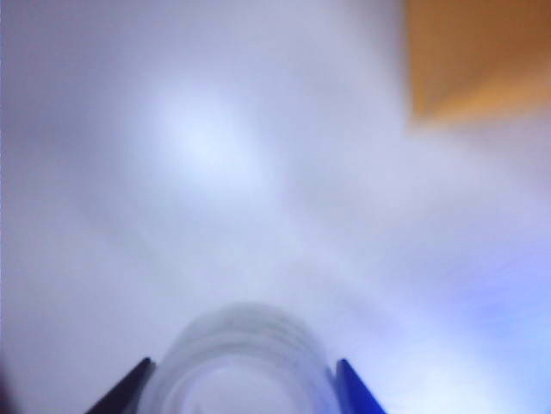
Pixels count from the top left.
Can you tell how far the spot at column 207, row 222 is from the camera? (in cm) Format: JSON
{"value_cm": 18.7}
Work out how far the spot at column 206, row 81 is from the camera's viewpoint. (in cm) Format: JSON
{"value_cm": 18.0}
Please report the distance between the lens and the spot at column 71, row 115. (in cm) Format: JSON
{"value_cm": 18.6}
Give me the depth of the spot at column 490, row 237. (in cm) Format: JSON
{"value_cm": 17.8}
At what distance from the camera does the spot at column 290, row 203 appear? (in cm) Format: JSON
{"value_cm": 18.3}
What is the distance between the camera and the spot at column 415, row 298? (in cm) Format: JSON
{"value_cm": 18.4}
Could you estimate how far the spot at column 303, row 324 is from the camera? (in cm) Format: JSON
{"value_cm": 18.9}
